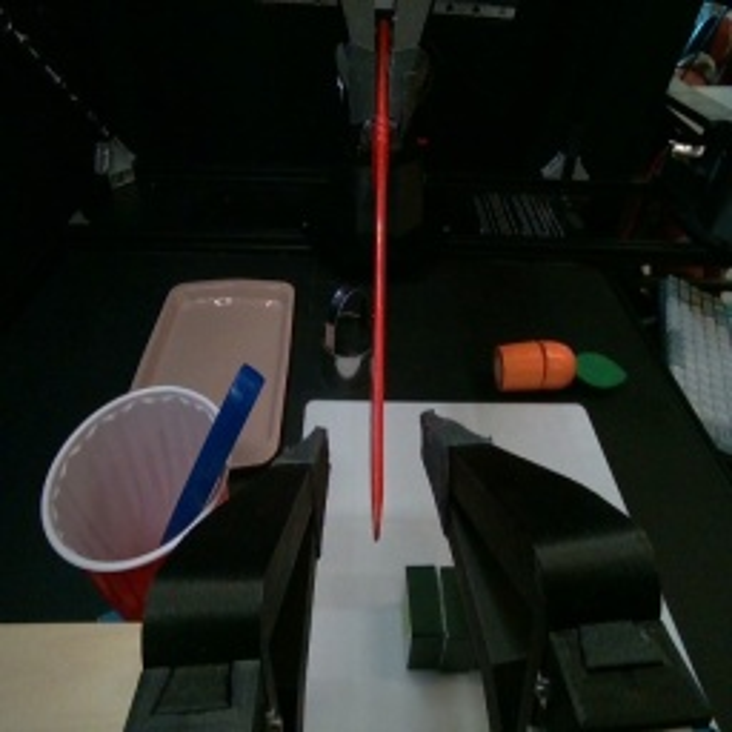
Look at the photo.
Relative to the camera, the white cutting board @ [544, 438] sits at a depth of 0.466 m.
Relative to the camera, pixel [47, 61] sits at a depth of 0.637 m.
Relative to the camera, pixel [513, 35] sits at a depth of 0.755 m.
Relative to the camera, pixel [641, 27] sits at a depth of 0.751 m.
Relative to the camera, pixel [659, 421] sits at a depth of 0.490 m.
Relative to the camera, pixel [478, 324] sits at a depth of 0.591 m.
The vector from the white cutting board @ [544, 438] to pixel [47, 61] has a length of 0.783 m.
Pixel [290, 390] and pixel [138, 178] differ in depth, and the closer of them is pixel [290, 390].
